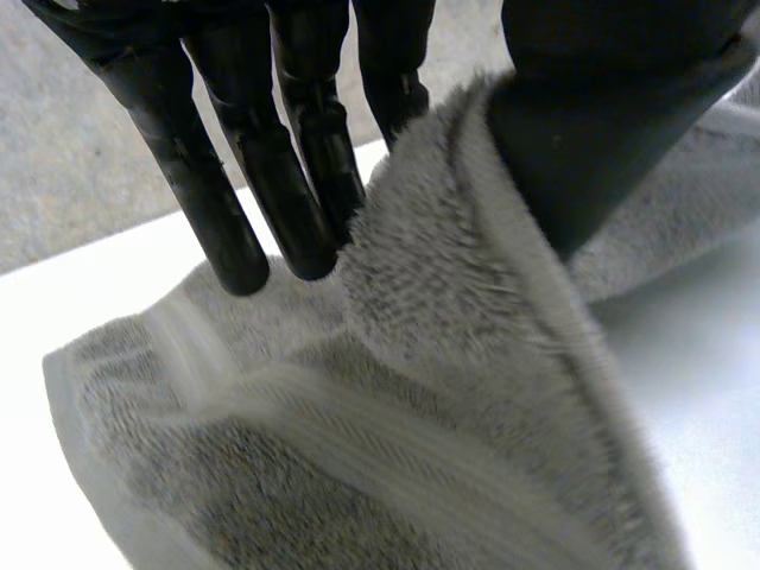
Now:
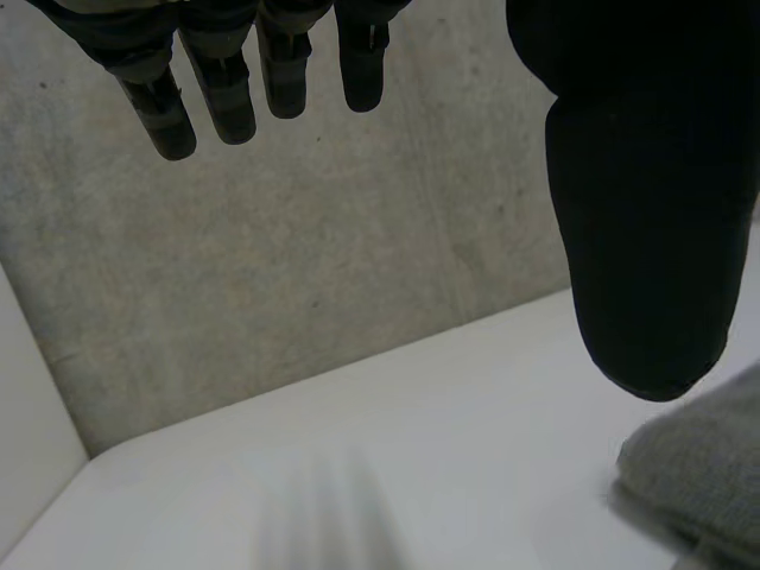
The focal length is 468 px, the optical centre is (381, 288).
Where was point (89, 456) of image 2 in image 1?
out of view
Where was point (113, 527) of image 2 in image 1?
out of view
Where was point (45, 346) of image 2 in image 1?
out of view
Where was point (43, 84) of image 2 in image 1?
out of view
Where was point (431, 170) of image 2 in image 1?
out of view
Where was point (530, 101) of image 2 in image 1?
out of view
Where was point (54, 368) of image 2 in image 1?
out of view
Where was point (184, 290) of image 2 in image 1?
out of view
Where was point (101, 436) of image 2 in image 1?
out of view
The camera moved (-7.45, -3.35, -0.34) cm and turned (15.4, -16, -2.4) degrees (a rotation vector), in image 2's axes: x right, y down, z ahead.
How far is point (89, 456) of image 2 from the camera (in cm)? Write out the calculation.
Same point in image 1: out of view, so can't triangulate
Estimated depth ≈ 62.8 cm
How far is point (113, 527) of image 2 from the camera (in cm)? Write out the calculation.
Same point in image 1: out of view, so can't triangulate
Estimated depth ≈ 43.0 cm
